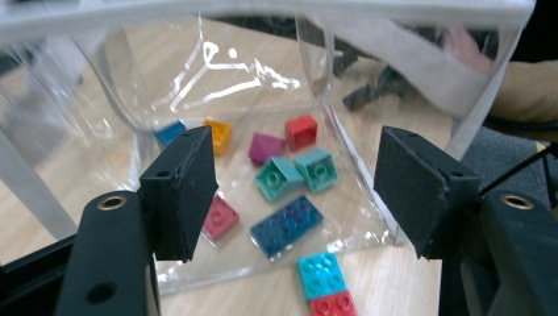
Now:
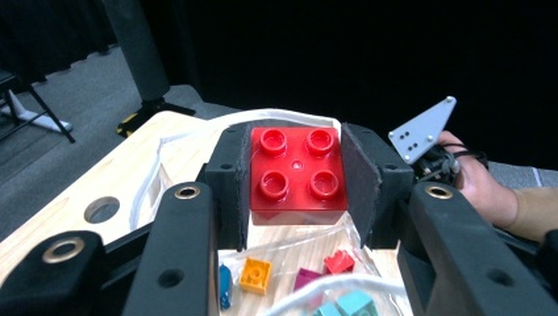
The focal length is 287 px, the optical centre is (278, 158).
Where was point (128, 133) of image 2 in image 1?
hidden
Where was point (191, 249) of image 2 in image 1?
on the gripper
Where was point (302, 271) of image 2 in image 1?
[262, 134]
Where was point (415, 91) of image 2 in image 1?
hidden
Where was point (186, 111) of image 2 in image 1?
hidden
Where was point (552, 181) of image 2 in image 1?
hidden
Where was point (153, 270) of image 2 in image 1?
on the gripper
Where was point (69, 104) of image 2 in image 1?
hidden
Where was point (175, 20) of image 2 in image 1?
out of view
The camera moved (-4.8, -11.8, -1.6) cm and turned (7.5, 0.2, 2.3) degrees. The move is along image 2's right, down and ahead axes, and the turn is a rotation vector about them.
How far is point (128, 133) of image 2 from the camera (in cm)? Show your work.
Same point in image 1: hidden, so can't triangulate
Estimated depth ≈ 160.2 cm
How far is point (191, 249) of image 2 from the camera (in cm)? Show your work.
Same point in image 1: it moves with the camera, so can't triangulate
Estimated depth ≈ 5.6 cm
